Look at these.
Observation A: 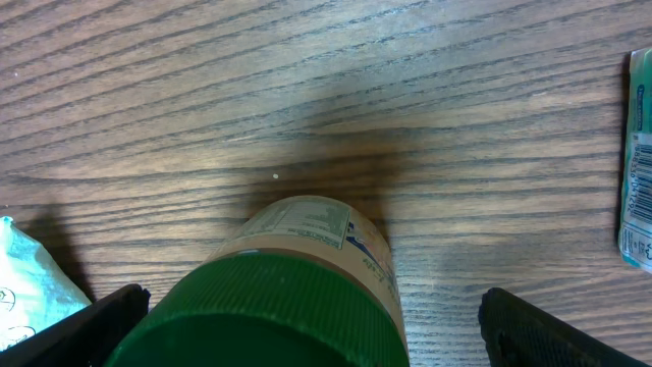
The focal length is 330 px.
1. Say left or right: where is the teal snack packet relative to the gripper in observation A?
right
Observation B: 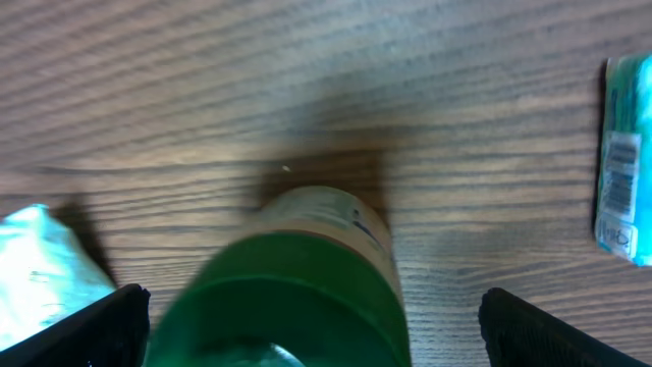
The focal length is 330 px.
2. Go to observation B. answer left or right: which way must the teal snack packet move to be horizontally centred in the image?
left
